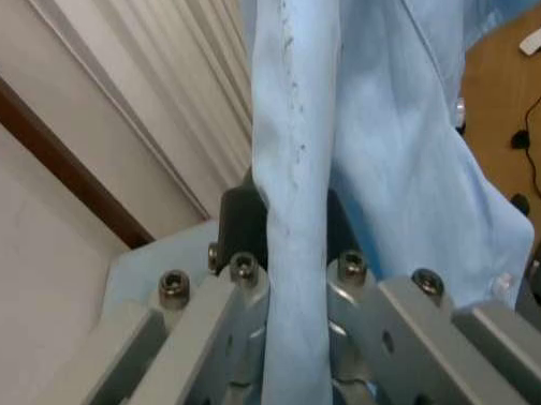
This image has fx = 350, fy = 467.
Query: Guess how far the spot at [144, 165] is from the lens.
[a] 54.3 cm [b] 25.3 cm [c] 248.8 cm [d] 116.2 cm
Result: d
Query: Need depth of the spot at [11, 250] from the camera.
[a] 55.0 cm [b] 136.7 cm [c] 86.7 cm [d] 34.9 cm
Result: a
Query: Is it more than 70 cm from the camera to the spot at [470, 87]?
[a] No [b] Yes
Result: b
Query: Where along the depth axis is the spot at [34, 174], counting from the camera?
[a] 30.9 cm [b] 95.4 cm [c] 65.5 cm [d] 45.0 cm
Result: c
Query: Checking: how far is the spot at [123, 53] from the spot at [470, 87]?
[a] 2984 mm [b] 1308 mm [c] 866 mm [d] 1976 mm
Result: b
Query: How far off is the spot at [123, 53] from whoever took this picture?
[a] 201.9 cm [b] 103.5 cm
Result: b
